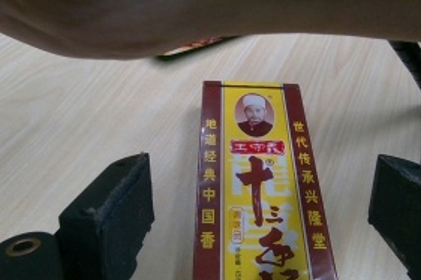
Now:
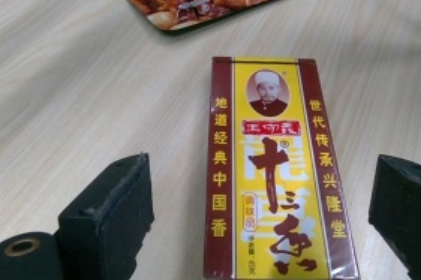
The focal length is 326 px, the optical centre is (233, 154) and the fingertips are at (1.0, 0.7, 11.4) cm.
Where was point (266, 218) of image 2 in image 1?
[252, 231]
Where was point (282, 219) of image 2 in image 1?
[267, 232]
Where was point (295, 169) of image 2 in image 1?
[280, 186]
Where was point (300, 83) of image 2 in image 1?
[284, 106]
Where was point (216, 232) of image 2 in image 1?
[205, 244]
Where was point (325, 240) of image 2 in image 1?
[307, 251]
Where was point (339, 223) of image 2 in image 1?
[319, 236]
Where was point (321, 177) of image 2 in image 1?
[303, 193]
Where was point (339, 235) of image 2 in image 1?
[319, 247]
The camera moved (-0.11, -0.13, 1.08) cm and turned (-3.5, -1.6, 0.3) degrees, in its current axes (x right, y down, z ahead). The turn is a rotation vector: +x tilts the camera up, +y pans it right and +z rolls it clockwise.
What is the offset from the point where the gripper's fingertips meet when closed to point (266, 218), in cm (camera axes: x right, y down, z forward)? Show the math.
Same point in image 1: (252, 231)
Lens distortion: small
Corrected for the turn = (252, 231) rotated by (3.5, 1.6, -0.3) degrees = (261, 210)
Parallax in y = 210 - 218 = -8 px, too small to triangulate
Depth by eye ≈ 12.9 cm
Right of the camera = (x - centre x) × depth / focal length = (266 - 233) × 12.9 / 326 = 1.3 cm
Down from the camera = (y - centre y) × depth / focal length = (218 - 154) × 12.9 / 326 = 2.5 cm
Offset = (right, down, depth) - fingertips = (1.3, 2.5, 12.9) - (1.0, 0.7, 11.4) = (0.3, 1.8, 1.5) cm
Would closing now pinch that exact spot? no
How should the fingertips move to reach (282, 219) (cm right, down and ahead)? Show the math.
Same point in image 1: (267, 232)
Lens distortion: small
Corrected for the turn = (267, 232) rotated by (3.5, 1.6, -0.3) degrees = (276, 211)
Parallax in y = 211 - 219 = -8 px, too small to triangulate
Depth by eye ≈ 12.9 cm
Right of the camera = (x - centre x) × depth / focal length = (282 - 233) × 12.9 / 326 = 1.9 cm
Down from the camera = (y - centre y) × depth / focal length = (219 - 154) × 12.9 / 326 = 2.6 cm
Offset = (right, down, depth) - fingertips = (1.9, 2.6, 12.9) - (1.0, 0.7, 11.4) = (0.9, 1.9, 1.5) cm
Would closing now pinch that exact spot? no
